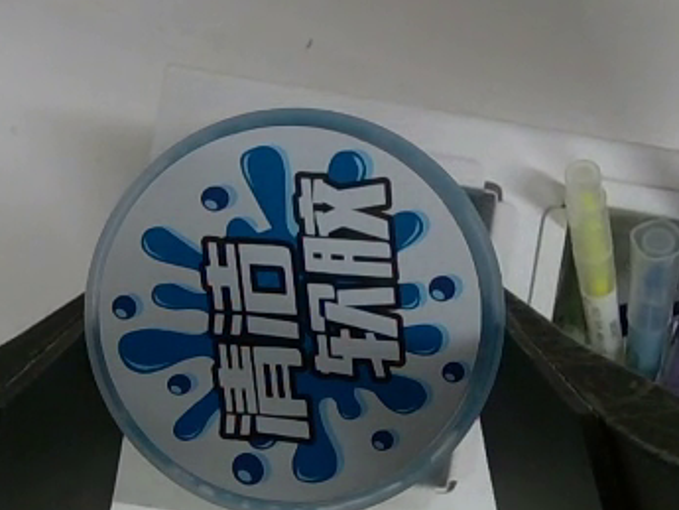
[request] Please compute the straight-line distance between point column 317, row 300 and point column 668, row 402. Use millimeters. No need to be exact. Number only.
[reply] 47
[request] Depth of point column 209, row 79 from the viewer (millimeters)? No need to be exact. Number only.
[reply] 192
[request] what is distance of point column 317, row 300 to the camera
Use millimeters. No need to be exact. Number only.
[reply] 111
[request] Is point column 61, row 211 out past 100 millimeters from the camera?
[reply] yes
